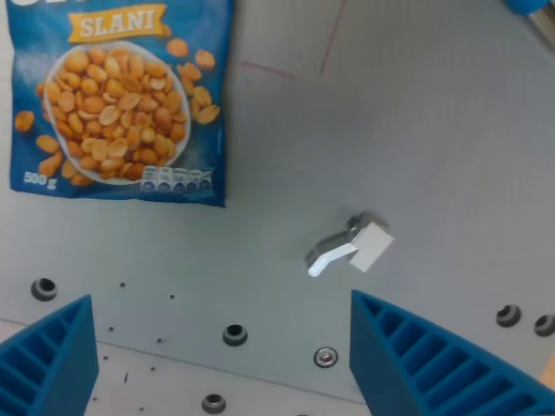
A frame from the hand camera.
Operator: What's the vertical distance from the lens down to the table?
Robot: 0.422 meters
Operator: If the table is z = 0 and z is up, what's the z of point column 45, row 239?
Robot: 0.000 meters
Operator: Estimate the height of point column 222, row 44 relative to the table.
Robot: 0.040 meters
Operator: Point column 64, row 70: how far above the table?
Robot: 0.027 meters
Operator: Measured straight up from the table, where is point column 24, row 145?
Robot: 0.016 meters
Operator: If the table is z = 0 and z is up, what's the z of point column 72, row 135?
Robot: 0.021 meters
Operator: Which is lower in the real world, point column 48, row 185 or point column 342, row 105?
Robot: point column 342, row 105
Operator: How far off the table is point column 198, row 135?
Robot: 0.030 meters
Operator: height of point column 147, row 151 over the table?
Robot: 0.023 meters
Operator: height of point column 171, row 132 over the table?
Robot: 0.025 meters
